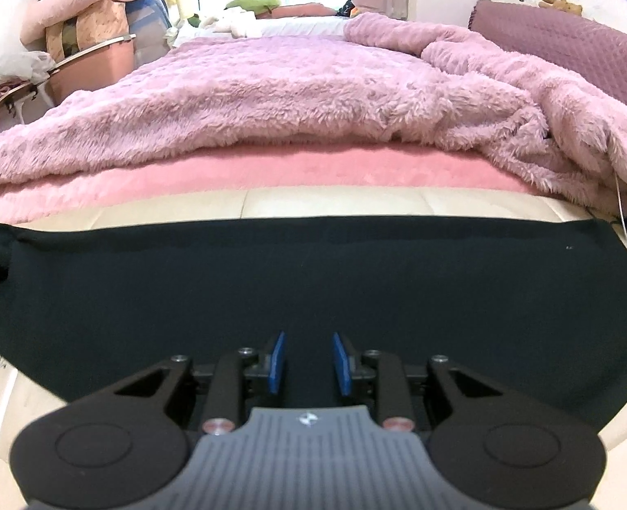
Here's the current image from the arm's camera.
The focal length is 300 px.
I want to know how far the spot at x=383, y=175 is from the camera. Answer in cm. Answer in JSON.
=> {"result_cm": 36.7}
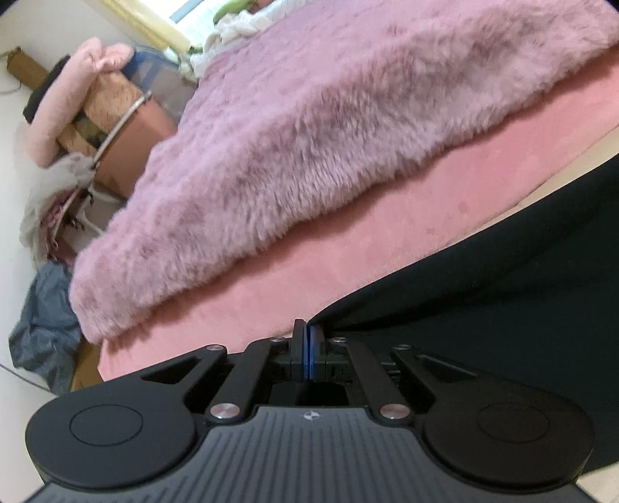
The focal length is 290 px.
I want to know how far the spot at x=307, y=47 is from the camera. Answer in cm. Answer in JSON.
=> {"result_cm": 44.6}
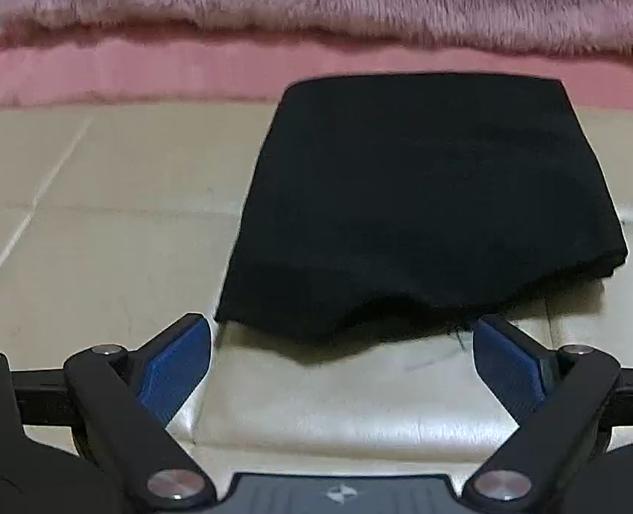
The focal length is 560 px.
I want to know how far the spot at x=454, y=381 is from the camera. Answer in cm. Answer in JSON.
=> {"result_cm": 29.9}
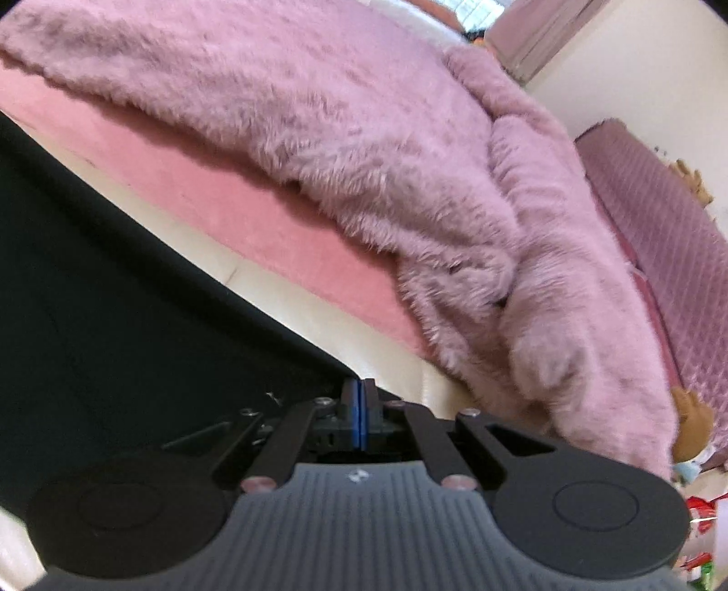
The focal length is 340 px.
I want to know how far the spot at x=250, y=207 is from the camera. Answer in cm. Answer in JSON.
=> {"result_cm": 30.9}
